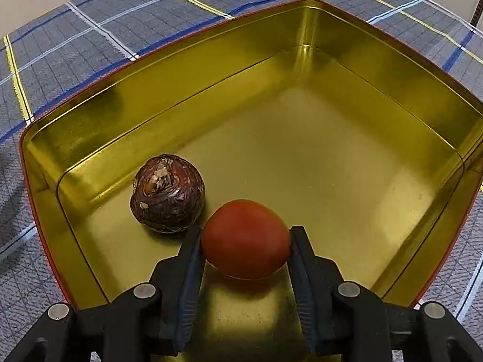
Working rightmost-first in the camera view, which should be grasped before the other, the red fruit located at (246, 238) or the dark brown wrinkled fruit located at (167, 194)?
the red fruit
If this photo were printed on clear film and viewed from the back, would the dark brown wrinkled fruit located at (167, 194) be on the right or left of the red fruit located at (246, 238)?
right
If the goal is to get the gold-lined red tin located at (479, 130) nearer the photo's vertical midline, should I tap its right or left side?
right
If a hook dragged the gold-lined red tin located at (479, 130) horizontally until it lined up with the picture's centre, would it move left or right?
left
